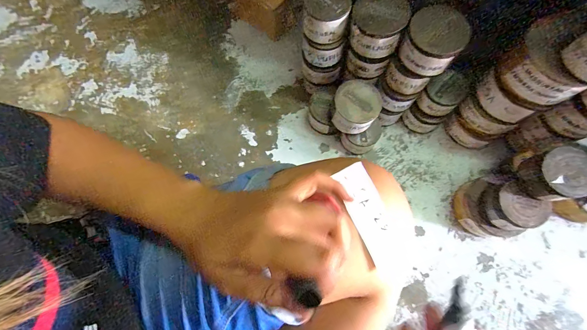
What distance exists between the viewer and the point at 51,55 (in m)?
0.624

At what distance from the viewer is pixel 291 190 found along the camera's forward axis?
21.3 centimetres

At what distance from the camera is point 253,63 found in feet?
1.984

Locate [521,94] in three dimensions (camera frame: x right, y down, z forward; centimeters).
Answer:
(30.9, -9.5, 39.2)

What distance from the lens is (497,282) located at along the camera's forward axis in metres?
0.476

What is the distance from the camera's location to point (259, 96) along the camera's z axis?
581 mm

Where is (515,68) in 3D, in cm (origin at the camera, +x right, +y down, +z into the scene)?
(29.8, -13.0, 39.0)

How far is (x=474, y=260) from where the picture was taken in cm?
48.7

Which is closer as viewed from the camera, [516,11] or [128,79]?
[516,11]

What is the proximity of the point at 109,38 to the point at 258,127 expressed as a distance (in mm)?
397

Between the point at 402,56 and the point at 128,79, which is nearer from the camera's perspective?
the point at 402,56

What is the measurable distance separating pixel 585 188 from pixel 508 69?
0.178 metres

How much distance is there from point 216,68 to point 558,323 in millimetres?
749

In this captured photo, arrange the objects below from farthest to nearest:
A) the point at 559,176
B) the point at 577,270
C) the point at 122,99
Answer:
the point at 122,99 > the point at 577,270 > the point at 559,176

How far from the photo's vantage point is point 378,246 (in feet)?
0.858

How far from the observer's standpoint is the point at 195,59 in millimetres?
607

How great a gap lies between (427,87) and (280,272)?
41.7 centimetres

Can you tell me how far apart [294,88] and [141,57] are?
335 mm

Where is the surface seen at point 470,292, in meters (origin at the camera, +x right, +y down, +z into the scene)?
(0.288, 0.207, 0.470)

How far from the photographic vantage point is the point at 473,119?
0.463 m

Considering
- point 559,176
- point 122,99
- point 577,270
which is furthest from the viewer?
point 122,99

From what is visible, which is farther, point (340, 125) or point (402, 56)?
point (340, 125)

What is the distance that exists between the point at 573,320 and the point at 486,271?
0.474ft
